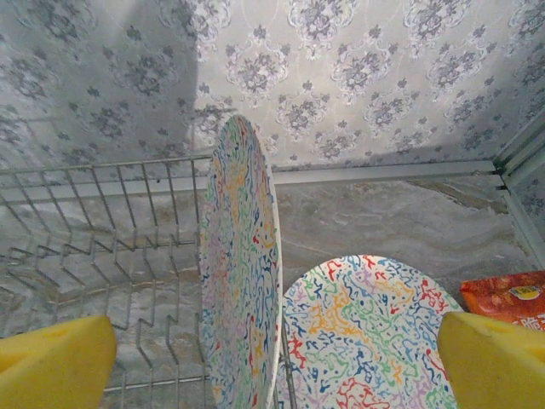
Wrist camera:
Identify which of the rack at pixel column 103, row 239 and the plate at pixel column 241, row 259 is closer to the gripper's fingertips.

the plate

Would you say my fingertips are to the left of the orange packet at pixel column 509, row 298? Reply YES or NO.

YES

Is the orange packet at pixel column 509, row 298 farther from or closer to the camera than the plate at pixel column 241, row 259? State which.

farther

